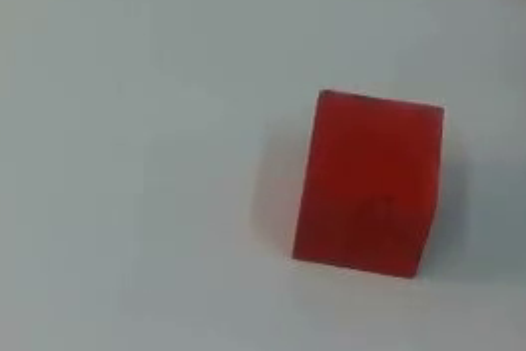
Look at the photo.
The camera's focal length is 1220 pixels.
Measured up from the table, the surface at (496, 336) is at 0.0 centimetres.
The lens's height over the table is 40.4 centimetres.
